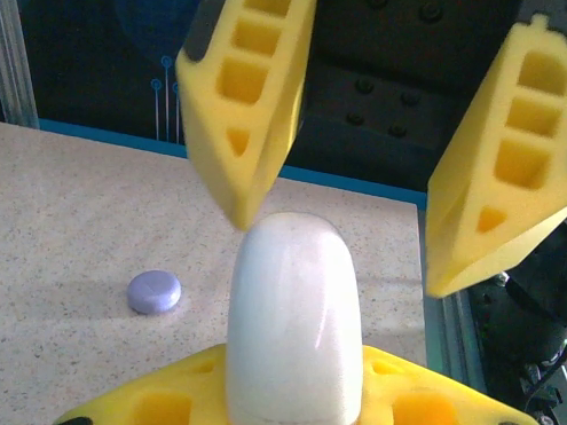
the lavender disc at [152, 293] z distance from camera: 41.3 cm.
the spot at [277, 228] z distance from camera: 7.4 cm.
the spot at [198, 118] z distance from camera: 9.7 cm.
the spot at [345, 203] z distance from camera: 63.3 cm.
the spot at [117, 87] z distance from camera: 73.5 cm.
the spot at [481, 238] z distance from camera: 8.8 cm.
